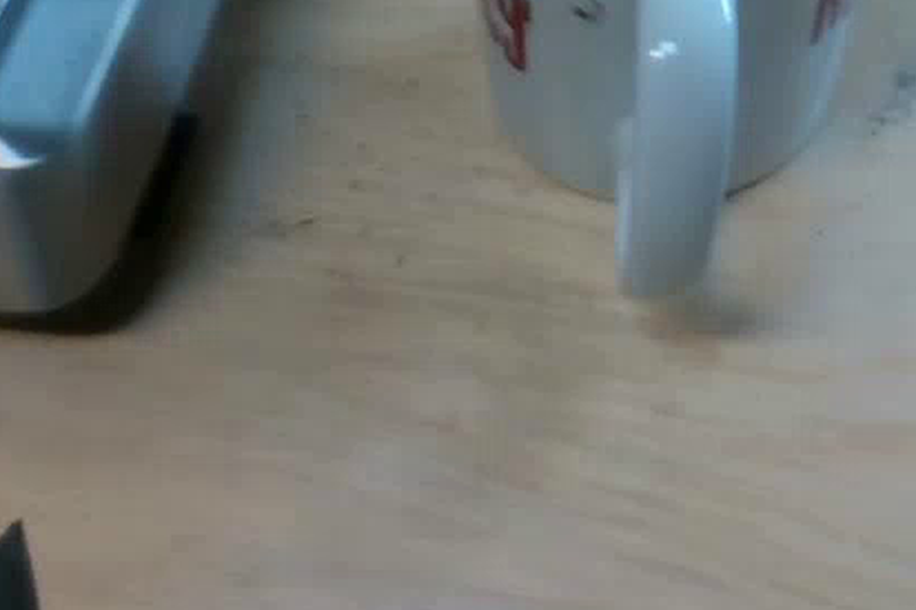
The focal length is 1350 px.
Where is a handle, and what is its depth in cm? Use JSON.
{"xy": [675, 149], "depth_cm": 22.5}
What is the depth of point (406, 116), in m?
0.323
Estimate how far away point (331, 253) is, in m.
0.303
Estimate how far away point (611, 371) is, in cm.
28.0
